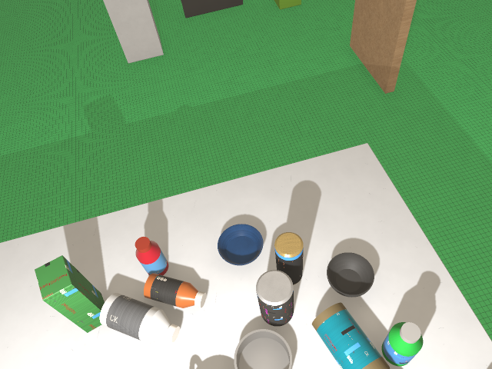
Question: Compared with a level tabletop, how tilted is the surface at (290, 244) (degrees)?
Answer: 0 degrees

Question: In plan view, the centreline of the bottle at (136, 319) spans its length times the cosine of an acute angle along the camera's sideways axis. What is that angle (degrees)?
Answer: 21 degrees

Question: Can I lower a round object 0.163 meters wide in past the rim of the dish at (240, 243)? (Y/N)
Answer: N

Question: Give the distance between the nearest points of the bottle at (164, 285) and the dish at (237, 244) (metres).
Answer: 0.078 meters

